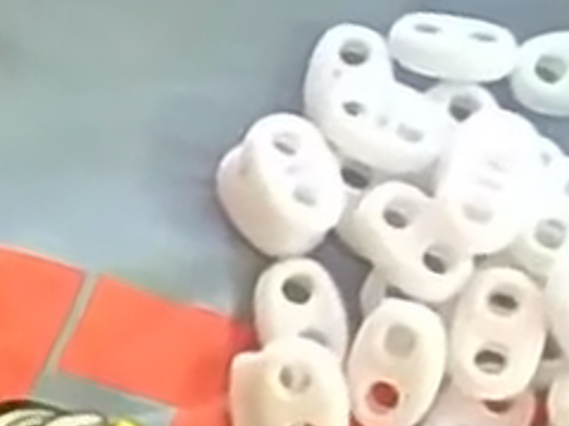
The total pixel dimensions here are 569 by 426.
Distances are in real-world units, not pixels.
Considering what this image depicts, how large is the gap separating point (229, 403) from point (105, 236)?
0.037m

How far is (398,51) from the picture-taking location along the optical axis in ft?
0.987

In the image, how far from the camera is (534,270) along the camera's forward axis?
0.928ft

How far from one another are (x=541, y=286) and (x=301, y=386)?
0.044 m

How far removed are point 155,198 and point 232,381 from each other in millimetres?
38

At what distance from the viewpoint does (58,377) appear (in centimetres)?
27.6

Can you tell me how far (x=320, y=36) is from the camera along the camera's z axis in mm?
305

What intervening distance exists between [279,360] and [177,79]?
2.36 inches

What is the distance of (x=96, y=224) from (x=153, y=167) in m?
0.017

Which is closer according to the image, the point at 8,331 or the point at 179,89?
the point at 8,331

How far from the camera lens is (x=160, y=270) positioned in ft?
0.937

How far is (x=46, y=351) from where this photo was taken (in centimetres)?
27.4

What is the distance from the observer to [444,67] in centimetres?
30.0

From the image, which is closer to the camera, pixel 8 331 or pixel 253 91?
pixel 8 331

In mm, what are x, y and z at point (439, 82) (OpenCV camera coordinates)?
(27, -23, 299)

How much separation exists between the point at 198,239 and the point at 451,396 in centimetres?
5.1

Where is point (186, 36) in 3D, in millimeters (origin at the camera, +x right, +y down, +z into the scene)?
(-18, -33, 304)

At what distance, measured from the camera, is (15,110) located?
293 millimetres

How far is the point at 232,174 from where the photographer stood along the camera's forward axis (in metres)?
0.290

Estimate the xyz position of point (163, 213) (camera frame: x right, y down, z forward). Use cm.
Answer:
(-2.2, 0.0, 29.2)
